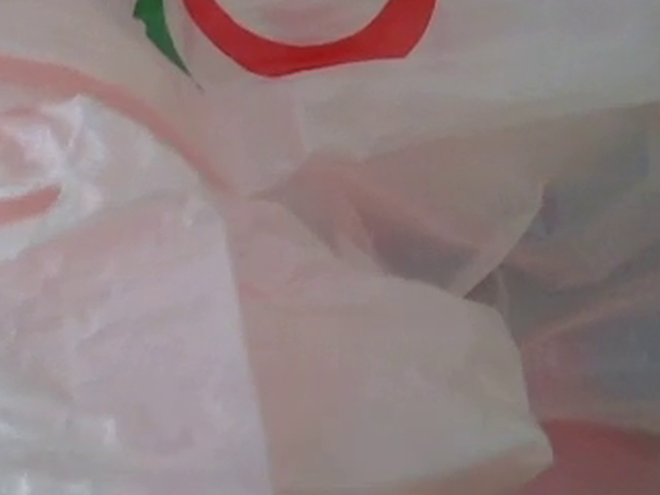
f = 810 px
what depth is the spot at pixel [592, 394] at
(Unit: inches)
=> 10.2 inches from the camera.
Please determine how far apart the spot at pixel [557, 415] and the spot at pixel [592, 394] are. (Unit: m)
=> That's roughly 0.013 meters.
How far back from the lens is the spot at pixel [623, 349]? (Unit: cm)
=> 25.8 centimeters from the camera.
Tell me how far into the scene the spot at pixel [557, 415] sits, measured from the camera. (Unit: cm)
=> Looks like 26.1 centimeters.
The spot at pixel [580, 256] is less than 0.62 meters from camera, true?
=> yes
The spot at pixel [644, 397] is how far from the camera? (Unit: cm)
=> Depth: 25.3 centimeters.
